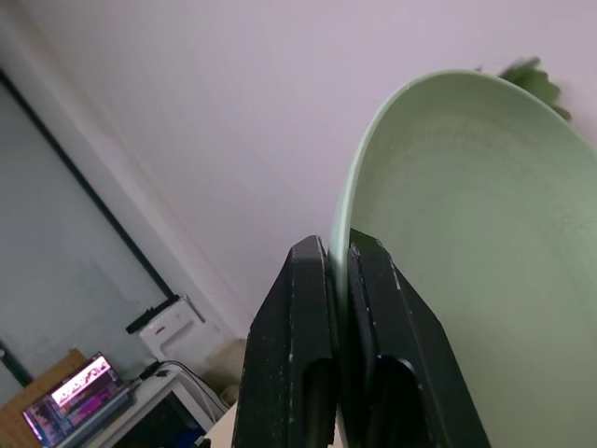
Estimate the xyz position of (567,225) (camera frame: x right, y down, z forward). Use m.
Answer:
(0.131, 0.000, 0.173)

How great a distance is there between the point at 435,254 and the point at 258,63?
830 mm

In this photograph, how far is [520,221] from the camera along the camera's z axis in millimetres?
165

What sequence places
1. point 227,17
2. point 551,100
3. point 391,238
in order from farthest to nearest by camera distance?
point 227,17 → point 551,100 → point 391,238

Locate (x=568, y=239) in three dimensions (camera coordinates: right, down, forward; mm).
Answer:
(130, 7, 172)

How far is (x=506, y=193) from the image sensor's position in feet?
0.536

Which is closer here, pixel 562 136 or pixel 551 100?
pixel 562 136

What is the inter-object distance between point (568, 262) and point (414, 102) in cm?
11.3

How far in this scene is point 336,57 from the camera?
2.465 ft

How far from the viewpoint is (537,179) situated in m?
0.171

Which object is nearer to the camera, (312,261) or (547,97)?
(312,261)

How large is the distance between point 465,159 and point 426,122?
0.093 feet

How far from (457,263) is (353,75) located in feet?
2.264

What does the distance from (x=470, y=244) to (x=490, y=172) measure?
0.120ft

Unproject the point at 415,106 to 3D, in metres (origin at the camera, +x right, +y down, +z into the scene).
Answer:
(0.043, -0.042, 0.129)

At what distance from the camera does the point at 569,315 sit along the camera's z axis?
0.528ft

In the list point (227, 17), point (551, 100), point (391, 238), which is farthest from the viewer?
point (227, 17)

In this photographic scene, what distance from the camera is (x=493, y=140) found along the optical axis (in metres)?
0.159

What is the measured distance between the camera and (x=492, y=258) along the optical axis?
0.495 ft

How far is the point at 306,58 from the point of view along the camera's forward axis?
0.785 m

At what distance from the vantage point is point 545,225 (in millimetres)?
170

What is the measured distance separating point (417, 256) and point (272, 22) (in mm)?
800
